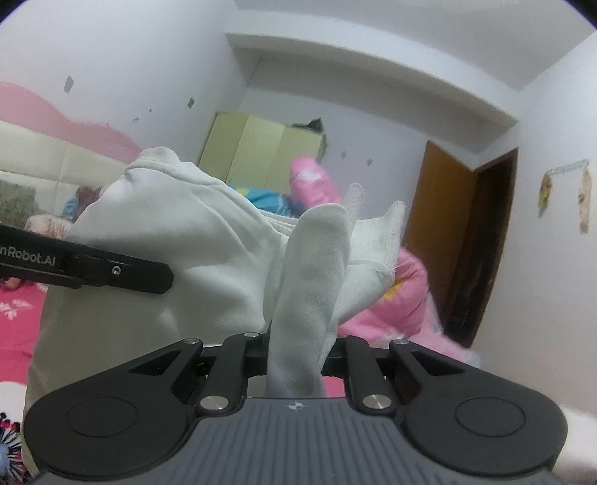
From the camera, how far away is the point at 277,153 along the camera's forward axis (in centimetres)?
229.2

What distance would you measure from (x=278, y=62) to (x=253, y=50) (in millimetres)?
348

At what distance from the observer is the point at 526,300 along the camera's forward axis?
1.303 meters

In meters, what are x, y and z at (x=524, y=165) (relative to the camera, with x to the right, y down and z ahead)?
(1.770, -0.683, 1.516)

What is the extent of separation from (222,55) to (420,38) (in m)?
1.743

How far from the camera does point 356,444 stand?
0.143 ft

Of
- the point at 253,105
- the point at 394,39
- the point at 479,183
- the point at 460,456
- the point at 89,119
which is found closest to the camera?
the point at 460,456

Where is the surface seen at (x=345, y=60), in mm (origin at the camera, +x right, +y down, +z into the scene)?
(421, -1657, 1916)

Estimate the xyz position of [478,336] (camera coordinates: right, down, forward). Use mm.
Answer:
(1424, 644, 1745)

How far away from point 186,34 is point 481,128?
291.2 centimetres

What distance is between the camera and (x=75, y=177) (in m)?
1.010

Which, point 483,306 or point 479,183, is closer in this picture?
point 483,306

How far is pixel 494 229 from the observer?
6.257 feet

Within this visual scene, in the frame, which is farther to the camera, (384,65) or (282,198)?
(384,65)

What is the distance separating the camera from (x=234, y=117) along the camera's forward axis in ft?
7.540

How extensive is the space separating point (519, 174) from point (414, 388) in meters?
2.400

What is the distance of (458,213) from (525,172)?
941 mm

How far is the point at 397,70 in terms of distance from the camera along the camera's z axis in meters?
1.793

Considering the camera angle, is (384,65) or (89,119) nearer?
(89,119)

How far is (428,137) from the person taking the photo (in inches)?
96.44

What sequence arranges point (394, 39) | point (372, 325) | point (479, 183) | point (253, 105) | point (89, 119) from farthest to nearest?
1. point (253, 105)
2. point (479, 183)
3. point (394, 39)
4. point (89, 119)
5. point (372, 325)

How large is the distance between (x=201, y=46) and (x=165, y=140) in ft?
2.768

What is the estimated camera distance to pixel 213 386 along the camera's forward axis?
6.2 cm
